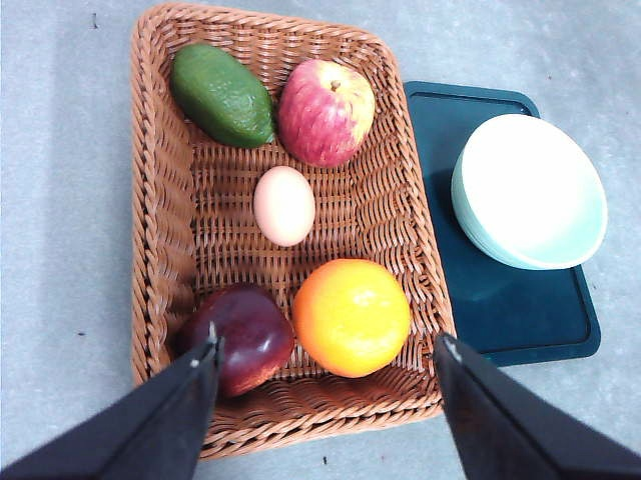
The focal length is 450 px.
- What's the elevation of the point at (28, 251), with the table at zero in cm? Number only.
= 0.0
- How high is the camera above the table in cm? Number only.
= 33.4
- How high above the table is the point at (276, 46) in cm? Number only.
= 5.0
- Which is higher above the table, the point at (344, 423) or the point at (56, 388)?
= point at (344, 423)
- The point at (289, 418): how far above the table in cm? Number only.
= 6.5
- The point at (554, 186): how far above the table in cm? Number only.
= 2.8
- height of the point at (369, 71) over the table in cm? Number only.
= 4.8
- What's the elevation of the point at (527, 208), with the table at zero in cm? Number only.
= 1.6
